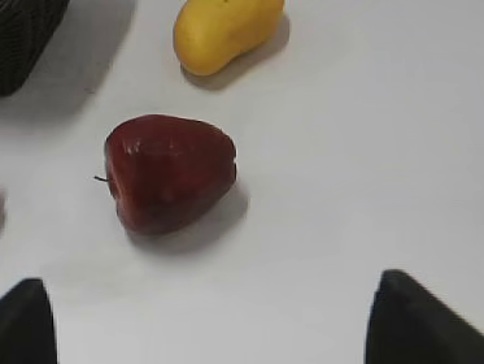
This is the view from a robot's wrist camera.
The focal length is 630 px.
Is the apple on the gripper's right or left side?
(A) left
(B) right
(A)
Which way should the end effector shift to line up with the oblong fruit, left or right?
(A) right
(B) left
(A)
